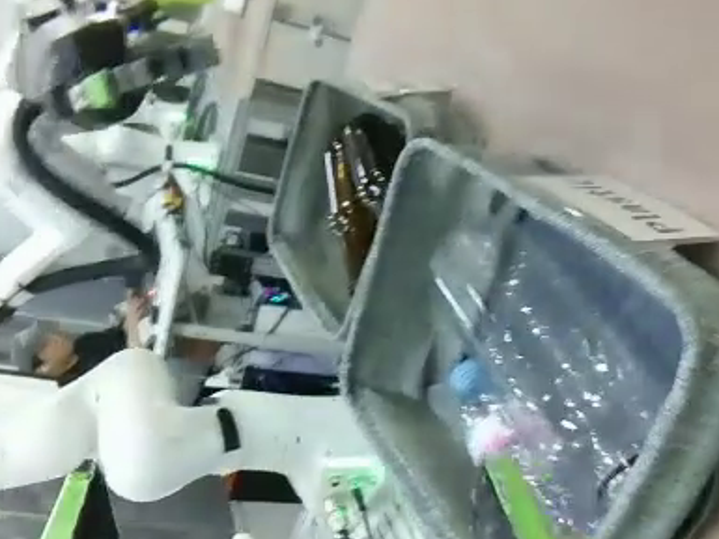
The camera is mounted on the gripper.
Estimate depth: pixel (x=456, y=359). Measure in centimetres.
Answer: 54.5 cm
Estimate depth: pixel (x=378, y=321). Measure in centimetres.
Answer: 53.0 cm
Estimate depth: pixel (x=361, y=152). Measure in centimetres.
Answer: 72.9 cm
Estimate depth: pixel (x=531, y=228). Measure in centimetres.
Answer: 48.7 cm
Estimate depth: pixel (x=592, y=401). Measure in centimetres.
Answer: 40.6 cm
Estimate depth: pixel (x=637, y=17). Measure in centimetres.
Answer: 42.4 cm
